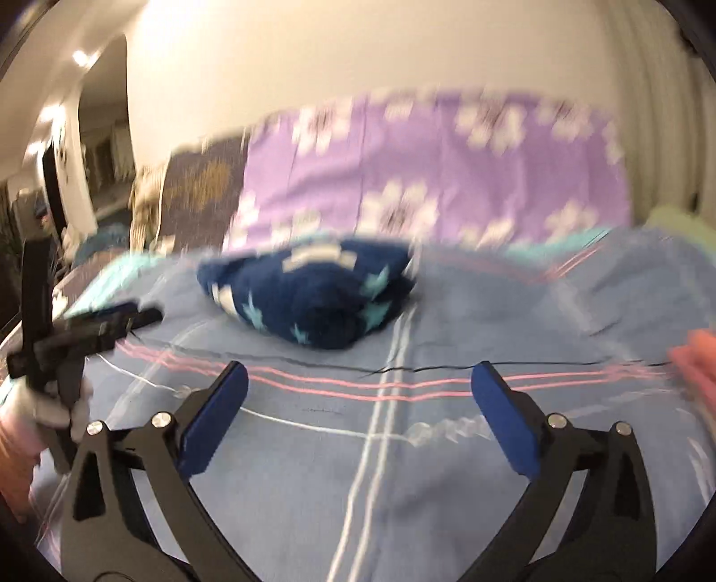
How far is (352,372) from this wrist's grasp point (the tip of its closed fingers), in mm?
147

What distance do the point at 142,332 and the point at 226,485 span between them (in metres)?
0.361

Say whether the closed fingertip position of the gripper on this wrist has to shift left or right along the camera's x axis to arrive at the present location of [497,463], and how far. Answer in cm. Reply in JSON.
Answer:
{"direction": "right", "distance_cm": 9.9}

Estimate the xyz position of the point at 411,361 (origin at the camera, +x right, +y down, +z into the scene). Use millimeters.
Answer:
(55, 80, 268)

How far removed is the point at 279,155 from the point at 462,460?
1.032m

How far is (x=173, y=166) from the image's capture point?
1.009 m

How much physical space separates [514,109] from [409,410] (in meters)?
0.974

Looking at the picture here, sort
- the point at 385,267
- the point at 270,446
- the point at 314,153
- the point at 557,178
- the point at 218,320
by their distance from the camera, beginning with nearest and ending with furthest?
the point at 270,446 → the point at 385,267 → the point at 218,320 → the point at 557,178 → the point at 314,153

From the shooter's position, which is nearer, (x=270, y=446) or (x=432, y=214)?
(x=270, y=446)

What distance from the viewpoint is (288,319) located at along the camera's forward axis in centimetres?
29.9

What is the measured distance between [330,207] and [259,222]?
0.865 feet

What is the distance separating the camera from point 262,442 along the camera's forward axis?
196 millimetres

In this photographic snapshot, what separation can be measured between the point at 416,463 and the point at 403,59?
3.767 feet

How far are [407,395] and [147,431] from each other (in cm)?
21.0

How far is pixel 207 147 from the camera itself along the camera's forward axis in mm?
988

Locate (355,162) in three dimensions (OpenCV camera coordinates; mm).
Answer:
(-7, -391, 823)

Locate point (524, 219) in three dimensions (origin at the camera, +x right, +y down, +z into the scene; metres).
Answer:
(0.495, -0.192, 0.694)

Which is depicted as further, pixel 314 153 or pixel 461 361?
pixel 314 153

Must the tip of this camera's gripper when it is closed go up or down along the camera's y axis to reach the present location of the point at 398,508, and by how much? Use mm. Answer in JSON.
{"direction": "down", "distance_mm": 114}

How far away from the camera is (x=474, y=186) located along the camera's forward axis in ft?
2.422

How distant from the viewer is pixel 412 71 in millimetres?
776

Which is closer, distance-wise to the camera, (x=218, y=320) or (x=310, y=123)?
(x=218, y=320)

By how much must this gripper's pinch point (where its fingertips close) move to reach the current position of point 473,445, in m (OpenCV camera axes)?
(0.085, 0.085, 0.038)

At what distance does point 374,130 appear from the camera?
0.808 meters

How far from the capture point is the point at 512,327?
342 mm

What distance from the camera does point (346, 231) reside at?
826 millimetres

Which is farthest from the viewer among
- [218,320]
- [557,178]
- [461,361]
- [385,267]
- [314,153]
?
[314,153]
